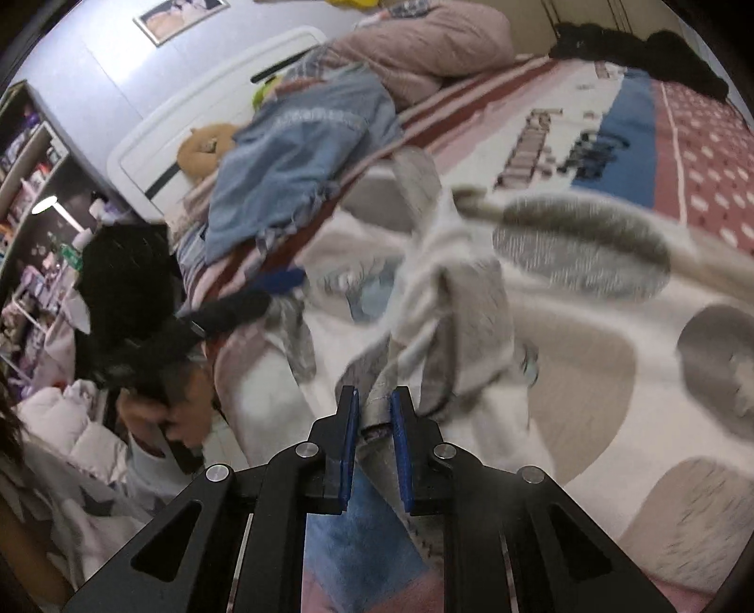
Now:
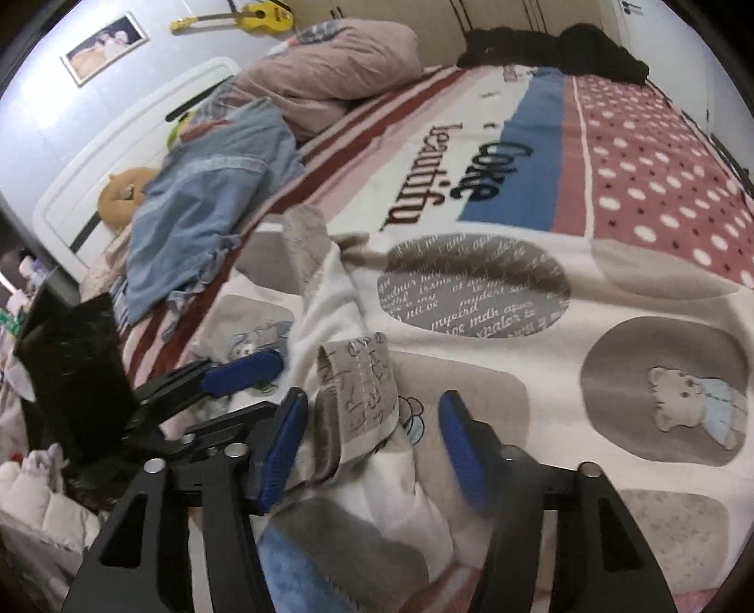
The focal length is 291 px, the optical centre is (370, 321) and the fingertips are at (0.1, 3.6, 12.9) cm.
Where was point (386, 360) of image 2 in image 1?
[504, 295]
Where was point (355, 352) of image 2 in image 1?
[475, 273]
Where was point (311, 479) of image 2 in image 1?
[416, 411]
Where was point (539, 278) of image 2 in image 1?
[644, 251]
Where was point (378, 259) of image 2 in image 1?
[494, 211]
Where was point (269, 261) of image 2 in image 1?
[377, 202]
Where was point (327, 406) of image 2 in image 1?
[443, 333]
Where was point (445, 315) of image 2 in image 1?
[561, 270]
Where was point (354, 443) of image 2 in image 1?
[471, 373]
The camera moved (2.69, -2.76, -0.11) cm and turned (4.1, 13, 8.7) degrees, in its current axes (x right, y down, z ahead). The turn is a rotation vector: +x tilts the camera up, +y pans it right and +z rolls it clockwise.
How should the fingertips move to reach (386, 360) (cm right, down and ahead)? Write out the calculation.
Match in image 1: (504, 295)
Lens distortion: small
Corrected for the turn = (504, 295) rotated by (-4.1, -13, -8.7) degrees = (427, 303)
Disparity in y = 303 − 360 = -57 px
Pixels from centre = 303 − 321 = -18 px
Depth = (focal length × move down − pixels from centre × move ahead) / disparity = (291 × (-2.76) − (-18) × (-0.11)) / (-57) = (-803.16 − 1.98) / (-57) = -805.14 / (-57) = 14.1 cm
Right of the camera = (x − centre x) × depth / focal length = (386 − 370) × 14.1 / 291 = 0.8 cm
Down from the camera = (y − centre y) × depth / focal length = (360 − 321) × 14.1 / 291 = 1.9 cm
Offset = (right, down, depth) − fingertips = (0.8, 1.9, 14.1) − (0.1, 3.6, 12.9) = (0.7, -1.7, 1.2) cm
Would the fingertips close on that exact spot? no
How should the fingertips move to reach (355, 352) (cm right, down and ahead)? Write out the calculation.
Match in image 1: (475, 273)
Lens distortion: small
Corrected for the turn = (475, 273) rotated by (-4.1, -13, -8.7) degrees = (398, 287)
Disparity in y = 287 − 352 = -65 px
Pixels from centre = 287 − 321 = -34 px
Depth = (focal length × move down − pixels from centre × move ahead) / disparity = (291 × (-2.76) − (-34) × (-0.11)) / (-65) = (-803.16 − 3.74) / (-65) = -806.9 / (-65) = 12.4 cm
Right of the camera = (x − centre x) × depth / focal length = (355 − 370) × 12.4 / 291 = -0.6 cm
Down from the camera = (y − centre y) × depth / focal length = (352 − 321) × 12.4 / 291 = 1.3 cm
Offset = (right, down, depth) − fingertips = (-0.6, 1.3, 12.4) − (0.1, 3.6, 12.9) = (-0.7, -2.3, -0.5) cm
Would the fingertips close on that exact spot? no
